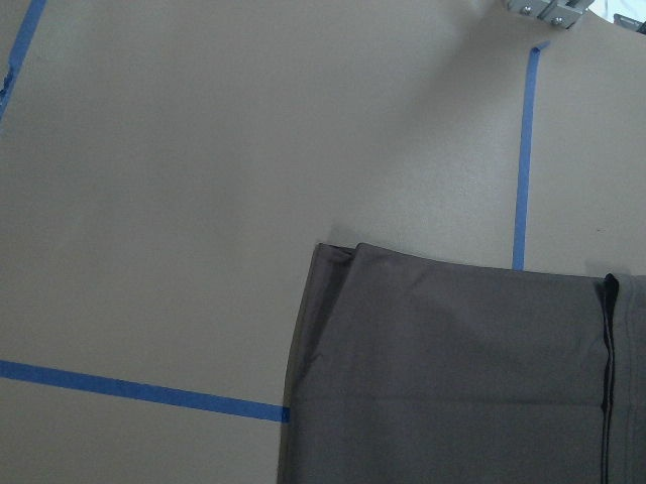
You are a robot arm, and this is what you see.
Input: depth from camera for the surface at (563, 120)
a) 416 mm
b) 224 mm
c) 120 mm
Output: a)
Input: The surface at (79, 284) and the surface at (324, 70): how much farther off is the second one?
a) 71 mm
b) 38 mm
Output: a)
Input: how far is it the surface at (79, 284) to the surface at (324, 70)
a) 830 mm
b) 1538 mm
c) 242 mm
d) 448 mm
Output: c)
